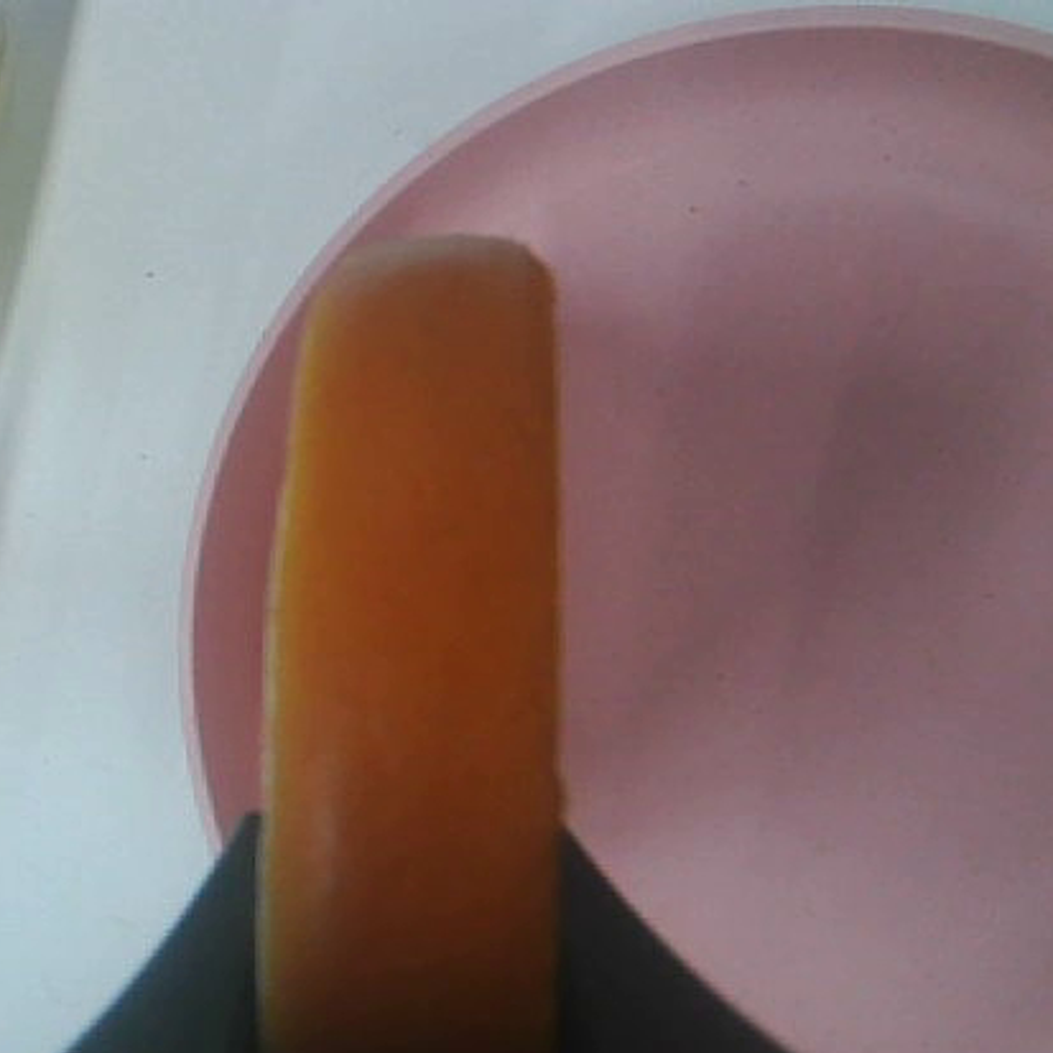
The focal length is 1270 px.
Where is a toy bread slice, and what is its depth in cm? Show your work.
Position in the image: (414, 597)
Edge pixels: (268, 724), (553, 732)
Size in the image = sqrt((553 - 268)^2 + (732 - 724)^2) = 285 px
Real size ≈ 1.8 cm
Depth = focal length * real size / size in the image = 1270 * 1.8 / 285 = 8.0 cm
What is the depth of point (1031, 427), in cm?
21.8
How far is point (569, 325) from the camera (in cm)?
24.4
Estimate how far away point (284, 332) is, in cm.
23.5
